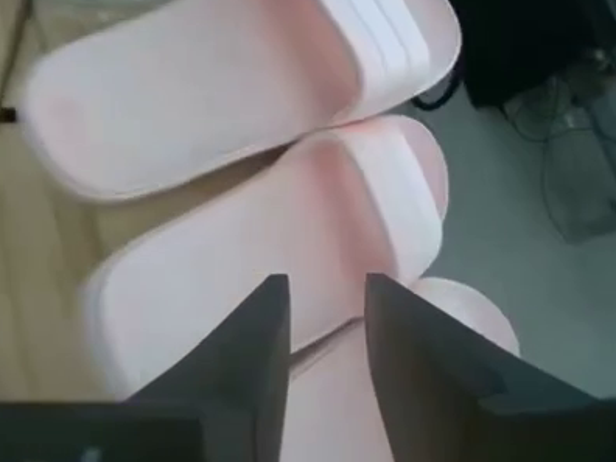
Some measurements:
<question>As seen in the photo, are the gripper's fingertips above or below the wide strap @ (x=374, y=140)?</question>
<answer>The gripper's fingertips appear below the wide strap @ (x=374, y=140) in the photo.</answer>
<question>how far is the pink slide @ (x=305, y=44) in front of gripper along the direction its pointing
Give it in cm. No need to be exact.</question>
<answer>Looks like 20 cm.</answer>
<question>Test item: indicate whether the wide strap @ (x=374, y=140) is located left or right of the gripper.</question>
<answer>Looks like right.</answer>
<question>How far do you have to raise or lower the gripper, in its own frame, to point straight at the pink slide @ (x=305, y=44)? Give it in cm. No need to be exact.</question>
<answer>It's 4 cm up.</answer>
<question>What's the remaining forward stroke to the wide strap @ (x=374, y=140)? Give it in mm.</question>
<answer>The wide strap @ (x=374, y=140): 163 mm.</answer>
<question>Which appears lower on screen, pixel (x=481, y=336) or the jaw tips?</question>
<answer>In the photo, pixel (x=481, y=336) appears lower than the jaw tips.</answer>
